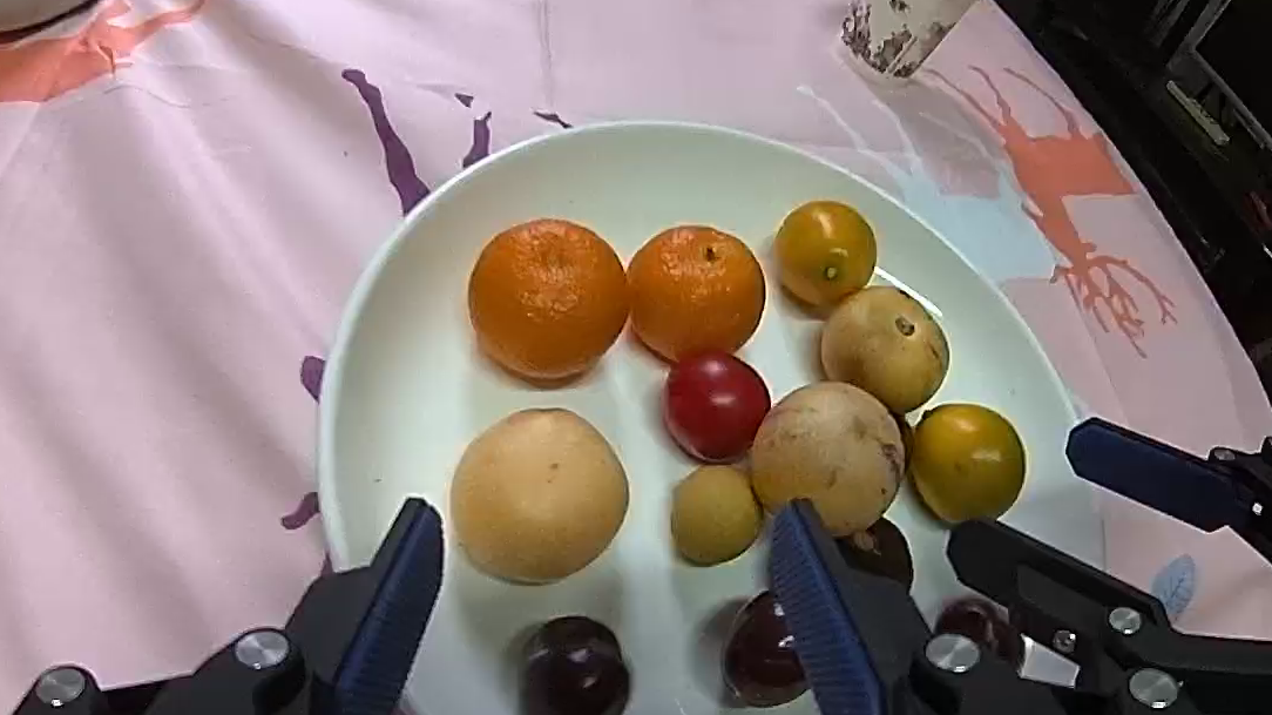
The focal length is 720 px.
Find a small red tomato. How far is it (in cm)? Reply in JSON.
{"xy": [718, 404], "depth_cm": 20.3}
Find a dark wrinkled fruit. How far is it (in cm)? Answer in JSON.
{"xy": [575, 680], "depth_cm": 14.2}
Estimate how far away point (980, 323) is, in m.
0.261
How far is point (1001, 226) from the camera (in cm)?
33.6
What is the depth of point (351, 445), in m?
0.170
